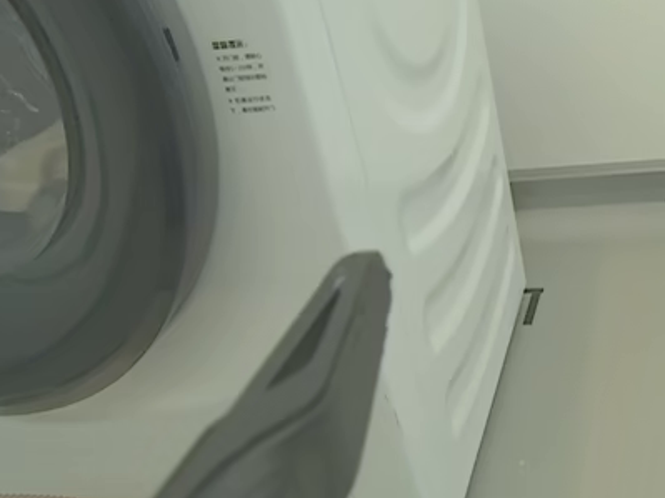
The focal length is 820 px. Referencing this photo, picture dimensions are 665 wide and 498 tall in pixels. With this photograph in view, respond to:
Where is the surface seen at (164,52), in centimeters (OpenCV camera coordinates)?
(-9.4, -11.5, 51.4)

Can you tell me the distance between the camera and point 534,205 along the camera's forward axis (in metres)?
1.335

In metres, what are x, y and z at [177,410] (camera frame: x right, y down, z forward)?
(-0.118, 0.128, 0.712)

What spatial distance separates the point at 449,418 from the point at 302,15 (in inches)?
15.31

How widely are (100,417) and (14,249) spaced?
15.2 centimetres

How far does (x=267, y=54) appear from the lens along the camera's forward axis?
52.1 centimetres

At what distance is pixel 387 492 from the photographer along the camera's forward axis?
0.685 meters

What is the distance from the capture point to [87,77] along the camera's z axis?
547mm

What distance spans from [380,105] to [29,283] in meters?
0.286

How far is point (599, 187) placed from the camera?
1.308m

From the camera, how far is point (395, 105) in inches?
25.94

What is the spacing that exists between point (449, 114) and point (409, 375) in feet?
0.891

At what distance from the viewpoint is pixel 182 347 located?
0.674m

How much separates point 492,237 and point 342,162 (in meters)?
0.390

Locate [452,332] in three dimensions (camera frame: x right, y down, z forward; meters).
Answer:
(0.110, 0.077, 0.761)

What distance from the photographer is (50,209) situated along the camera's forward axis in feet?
2.387

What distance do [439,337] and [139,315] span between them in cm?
25.0

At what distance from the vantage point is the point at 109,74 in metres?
0.531
